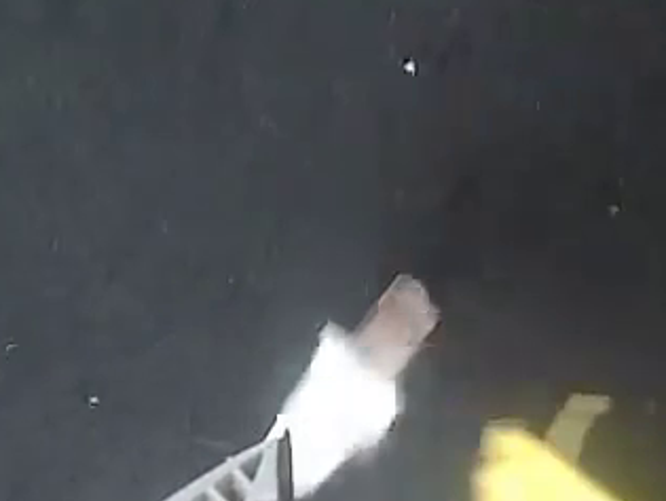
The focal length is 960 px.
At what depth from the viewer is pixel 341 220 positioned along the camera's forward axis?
0.176 metres

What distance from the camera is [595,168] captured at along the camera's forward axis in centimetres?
17.6

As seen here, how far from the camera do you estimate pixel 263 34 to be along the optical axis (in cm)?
17.7

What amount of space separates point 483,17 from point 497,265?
0.045 m

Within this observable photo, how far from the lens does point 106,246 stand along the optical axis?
177 millimetres

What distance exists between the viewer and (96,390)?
6.95 inches

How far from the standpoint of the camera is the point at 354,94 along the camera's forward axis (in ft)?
0.580

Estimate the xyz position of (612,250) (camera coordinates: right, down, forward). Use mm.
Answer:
(52, 0, 176)

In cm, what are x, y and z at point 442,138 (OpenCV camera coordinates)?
(2.0, -2.0, 17.7)

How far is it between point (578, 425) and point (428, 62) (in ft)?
0.237

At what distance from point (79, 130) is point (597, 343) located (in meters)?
0.102

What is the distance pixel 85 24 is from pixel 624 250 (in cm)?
10.5

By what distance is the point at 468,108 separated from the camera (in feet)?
0.579

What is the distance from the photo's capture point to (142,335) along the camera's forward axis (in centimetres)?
17.7

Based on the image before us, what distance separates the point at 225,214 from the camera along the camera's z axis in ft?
0.580

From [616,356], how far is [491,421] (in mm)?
26

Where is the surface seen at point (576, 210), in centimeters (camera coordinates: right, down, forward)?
(4.5, -0.7, 17.6)

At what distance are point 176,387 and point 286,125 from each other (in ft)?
0.169
